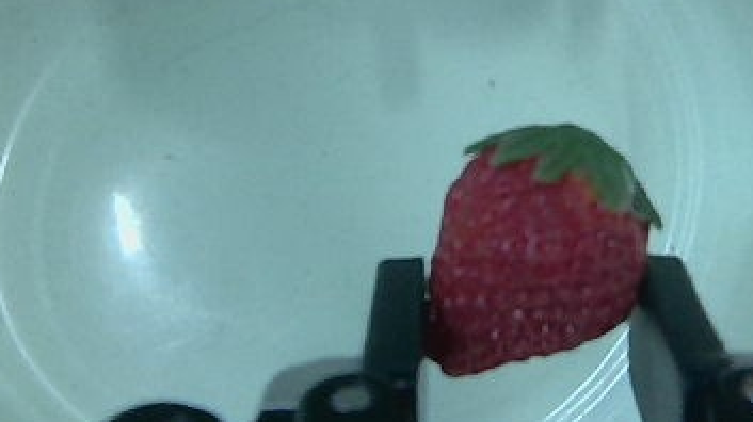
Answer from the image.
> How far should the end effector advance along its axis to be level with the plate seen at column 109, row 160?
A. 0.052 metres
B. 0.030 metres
B. 0.030 metres
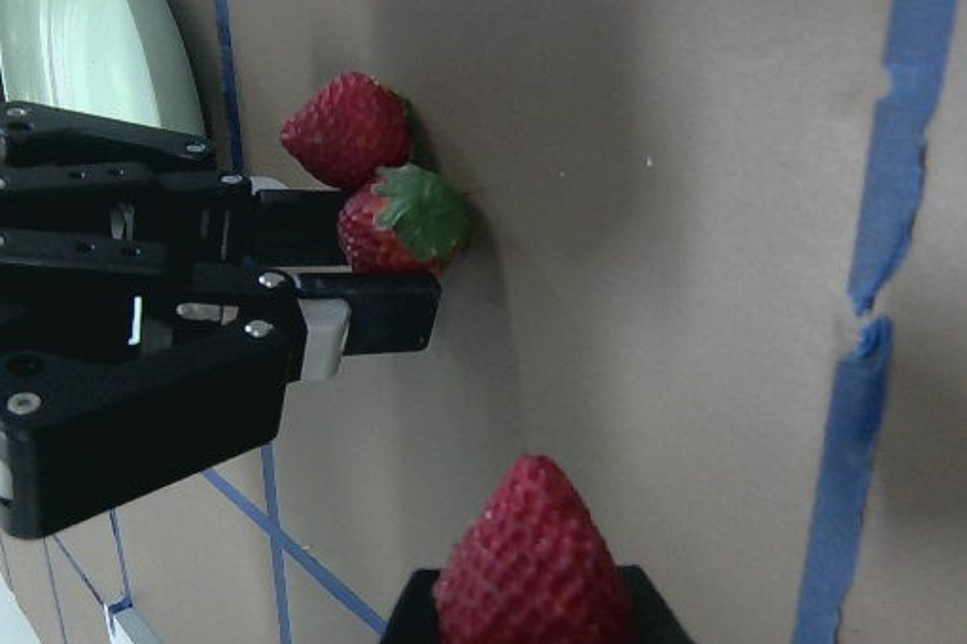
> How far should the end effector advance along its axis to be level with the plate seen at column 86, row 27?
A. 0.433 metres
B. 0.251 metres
B. 0.251 metres
